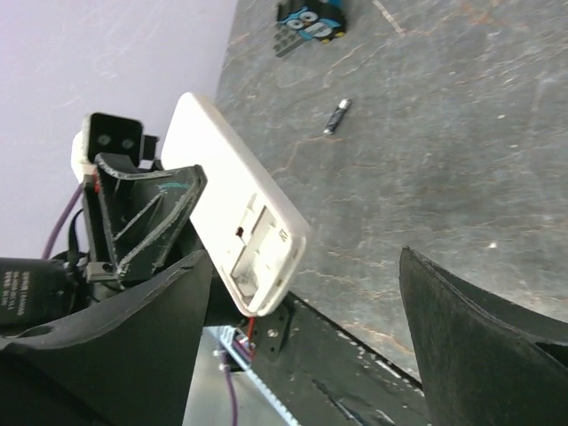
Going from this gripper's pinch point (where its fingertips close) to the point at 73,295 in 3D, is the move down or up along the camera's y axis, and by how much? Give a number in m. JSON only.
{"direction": "down", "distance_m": 0.044}

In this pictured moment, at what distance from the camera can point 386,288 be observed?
34.2 cm

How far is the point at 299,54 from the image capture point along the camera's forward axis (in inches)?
19.62

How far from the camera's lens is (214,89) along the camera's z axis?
73.6 centimetres

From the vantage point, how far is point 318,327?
0.404m

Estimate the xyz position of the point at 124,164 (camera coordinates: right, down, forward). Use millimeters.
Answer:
(-111, -34, 275)

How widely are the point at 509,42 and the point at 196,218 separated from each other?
264mm

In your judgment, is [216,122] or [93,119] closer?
[216,122]

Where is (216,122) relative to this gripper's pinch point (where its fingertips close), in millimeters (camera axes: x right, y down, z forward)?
(-43, -65, 55)

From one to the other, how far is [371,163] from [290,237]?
0.796ft

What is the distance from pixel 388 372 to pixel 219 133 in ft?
0.833

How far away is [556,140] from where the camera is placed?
245 mm

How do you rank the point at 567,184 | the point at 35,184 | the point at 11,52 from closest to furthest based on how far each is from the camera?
the point at 567,184
the point at 11,52
the point at 35,184

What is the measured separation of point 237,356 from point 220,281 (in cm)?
12.6

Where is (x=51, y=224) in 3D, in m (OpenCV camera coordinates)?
(-0.382, 0.018, 0.654)

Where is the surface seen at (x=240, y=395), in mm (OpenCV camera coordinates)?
(-55, 238, 502)

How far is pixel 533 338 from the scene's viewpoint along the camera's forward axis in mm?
62

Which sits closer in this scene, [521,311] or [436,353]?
[521,311]

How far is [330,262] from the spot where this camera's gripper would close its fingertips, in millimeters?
261

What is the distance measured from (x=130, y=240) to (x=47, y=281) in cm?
9.3

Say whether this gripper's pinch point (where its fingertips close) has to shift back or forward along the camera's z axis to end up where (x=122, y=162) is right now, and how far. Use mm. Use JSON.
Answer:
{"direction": "forward", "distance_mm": 128}

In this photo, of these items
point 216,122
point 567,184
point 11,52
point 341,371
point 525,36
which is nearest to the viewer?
point 216,122

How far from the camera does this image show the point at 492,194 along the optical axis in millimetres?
275

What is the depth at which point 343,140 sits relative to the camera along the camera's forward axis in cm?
41.1

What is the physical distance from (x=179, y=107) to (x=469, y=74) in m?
0.230

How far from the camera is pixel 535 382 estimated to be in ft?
0.189

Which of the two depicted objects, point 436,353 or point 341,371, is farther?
point 341,371
